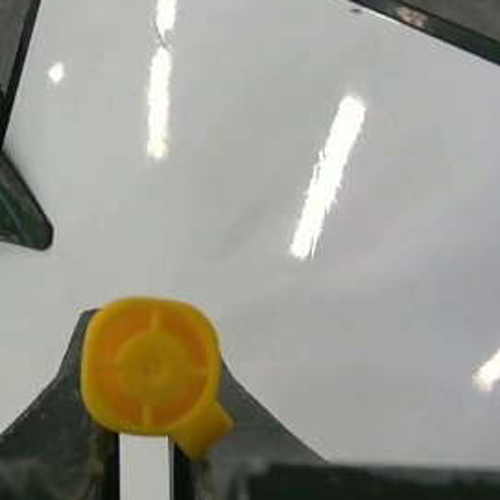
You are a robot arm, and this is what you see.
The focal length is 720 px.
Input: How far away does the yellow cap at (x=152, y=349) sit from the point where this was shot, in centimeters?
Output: 8.2 cm
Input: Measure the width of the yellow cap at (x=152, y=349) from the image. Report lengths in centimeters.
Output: 1.6 cm
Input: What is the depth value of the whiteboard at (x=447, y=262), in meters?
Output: 0.212 m
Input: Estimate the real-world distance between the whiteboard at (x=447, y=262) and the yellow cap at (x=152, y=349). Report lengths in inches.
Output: 6.1 in
